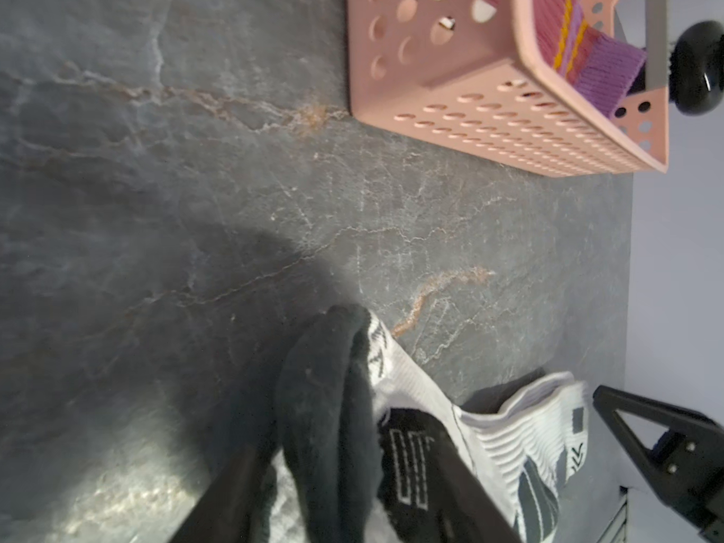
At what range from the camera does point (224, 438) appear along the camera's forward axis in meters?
0.129

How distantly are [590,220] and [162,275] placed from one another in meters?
0.496

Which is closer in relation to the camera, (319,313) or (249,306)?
(249,306)

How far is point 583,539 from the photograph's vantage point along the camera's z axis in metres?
0.469

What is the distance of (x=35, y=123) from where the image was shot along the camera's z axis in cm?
8.8

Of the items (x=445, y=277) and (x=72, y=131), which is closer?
(x=72, y=131)

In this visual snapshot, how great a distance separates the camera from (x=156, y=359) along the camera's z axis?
11.1 centimetres

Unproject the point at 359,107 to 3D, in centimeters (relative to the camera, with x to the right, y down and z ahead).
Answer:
(-0.1, -6.9, 15.9)

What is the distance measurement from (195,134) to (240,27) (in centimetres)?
4.4

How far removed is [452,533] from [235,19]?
0.158 metres

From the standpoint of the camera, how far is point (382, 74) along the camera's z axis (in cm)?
14.8

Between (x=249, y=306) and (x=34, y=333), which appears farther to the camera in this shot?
(x=249, y=306)

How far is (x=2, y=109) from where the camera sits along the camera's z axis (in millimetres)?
83

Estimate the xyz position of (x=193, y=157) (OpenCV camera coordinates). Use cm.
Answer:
(-5.8, -3.7, 11.7)

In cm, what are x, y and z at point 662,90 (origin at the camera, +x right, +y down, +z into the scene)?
(23.9, -13.6, 30.0)

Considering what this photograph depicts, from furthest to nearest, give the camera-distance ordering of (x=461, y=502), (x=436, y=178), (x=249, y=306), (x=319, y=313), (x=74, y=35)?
(x=436, y=178)
(x=319, y=313)
(x=249, y=306)
(x=74, y=35)
(x=461, y=502)

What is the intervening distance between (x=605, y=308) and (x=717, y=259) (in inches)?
9.48

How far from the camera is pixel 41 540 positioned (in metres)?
0.092

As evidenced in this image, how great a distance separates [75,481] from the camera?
0.097 metres

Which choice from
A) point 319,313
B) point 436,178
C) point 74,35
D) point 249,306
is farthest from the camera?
point 436,178

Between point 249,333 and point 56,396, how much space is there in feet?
0.194

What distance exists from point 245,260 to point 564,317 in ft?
1.213

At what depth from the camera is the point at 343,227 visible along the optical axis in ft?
0.548
